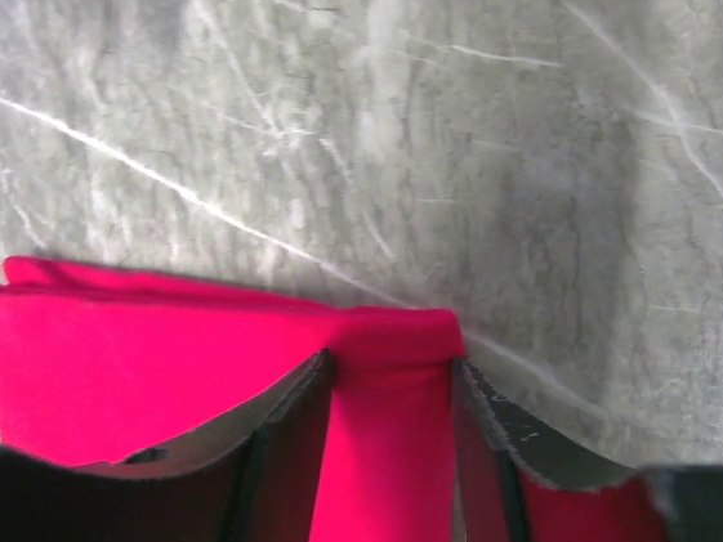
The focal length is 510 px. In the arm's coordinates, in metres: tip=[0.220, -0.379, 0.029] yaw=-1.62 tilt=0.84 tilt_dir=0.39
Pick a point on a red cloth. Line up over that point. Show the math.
Red cloth: at (119, 361)
Going straight down, the gripper lands at: (393, 365)
Error right in the image ≈ -0.123 m
Error up in the image ≈ -0.012 m
Image right, in the arm's axes = (cos(yaw), sin(yaw)) = (cos(-1.62), sin(-1.62)) = (-0.049, -0.999)
Image up, in the arm's axes = (-sin(yaw), cos(yaw)) = (0.999, -0.049)
Move = error right * image right + error up * image up = -0.123 * (-0.049, -0.999) + (-0.012) * (0.999, -0.049) = (-0.006, 0.123) m
Goal = tip + move = (0.220, -0.379) + (-0.006, 0.123) = (0.214, -0.256) m
Distance to move = sqrt((-0.006)^2 + 0.123^2) = 0.123 m
Lined up already (within 0.02 m)? 0.123 >= 0.02, so no
